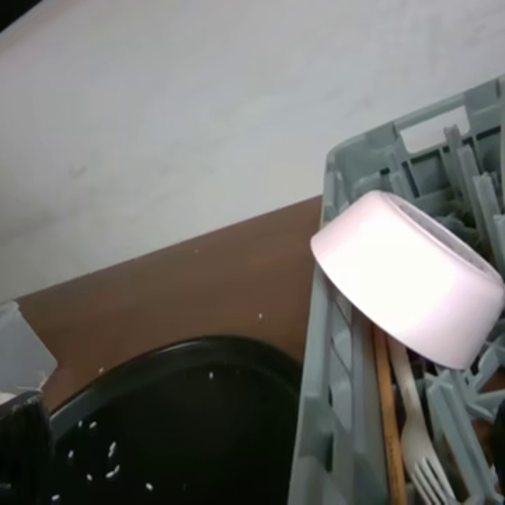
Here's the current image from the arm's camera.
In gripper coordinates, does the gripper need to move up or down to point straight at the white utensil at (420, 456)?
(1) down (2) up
(1) down
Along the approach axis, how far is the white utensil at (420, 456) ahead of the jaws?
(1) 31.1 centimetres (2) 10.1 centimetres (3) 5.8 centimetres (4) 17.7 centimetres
(2) 10.1 centimetres
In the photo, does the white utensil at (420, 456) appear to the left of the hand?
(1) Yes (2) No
(2) No
